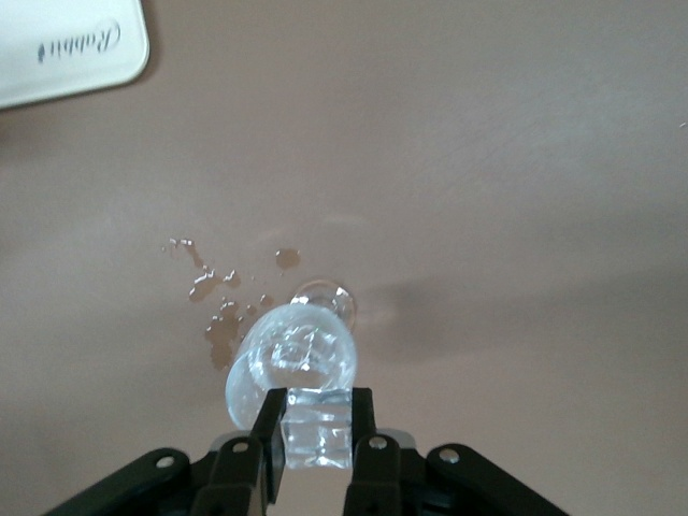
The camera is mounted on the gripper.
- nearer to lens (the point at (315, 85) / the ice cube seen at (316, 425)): The ice cube seen at (316, 425).
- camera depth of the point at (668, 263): 0.398 metres.
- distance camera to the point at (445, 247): 0.408 metres.
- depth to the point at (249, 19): 0.395 metres.
